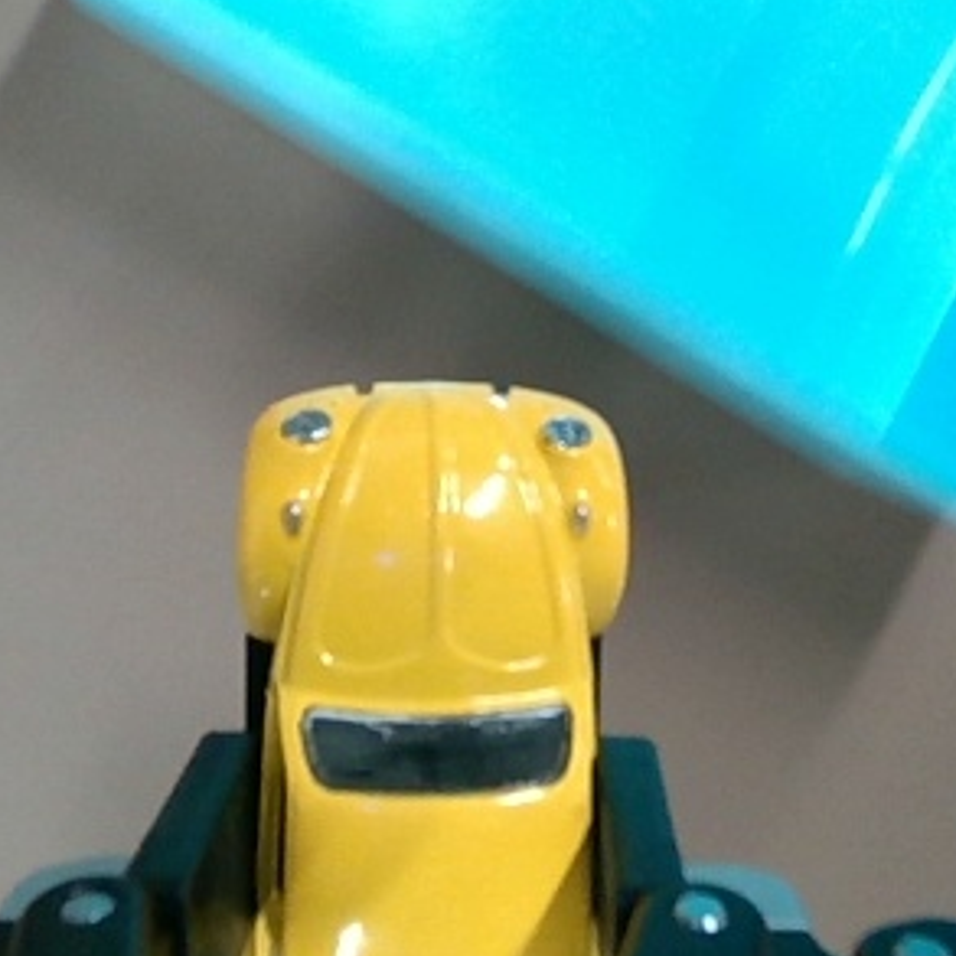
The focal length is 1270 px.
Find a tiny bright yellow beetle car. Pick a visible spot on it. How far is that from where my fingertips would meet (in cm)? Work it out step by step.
Where the fingertips would meet: at (433, 807), depth ≈ 16.4 cm
Tiny bright yellow beetle car: at (432, 530), depth ≈ 14.8 cm
Forward = object depth − fingertip depth = 14.8 − 16.4 = -1.6 cm
Right of the fingertips ≈ 0.1 cm
Down from the fingertips ≈ -3.8 cm
Distance = √(forward² + right² + down²) = √((-1.6)² + 0.1² + (-3.8)²) = 4.1 cm
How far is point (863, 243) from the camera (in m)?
0.43
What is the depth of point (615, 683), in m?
0.41
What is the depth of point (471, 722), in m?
0.14
